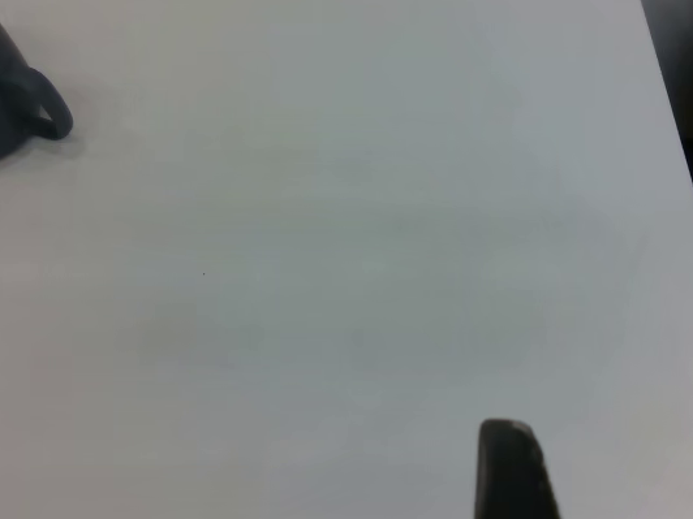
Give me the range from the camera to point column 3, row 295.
51.9 centimetres.
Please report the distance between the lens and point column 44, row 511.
45.6 centimetres.
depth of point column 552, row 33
63.5 centimetres.
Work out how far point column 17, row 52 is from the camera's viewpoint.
53.2 centimetres.
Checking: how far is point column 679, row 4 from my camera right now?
104.2 centimetres.
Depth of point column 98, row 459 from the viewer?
47.0 centimetres.
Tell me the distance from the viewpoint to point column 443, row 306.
51.9 centimetres.
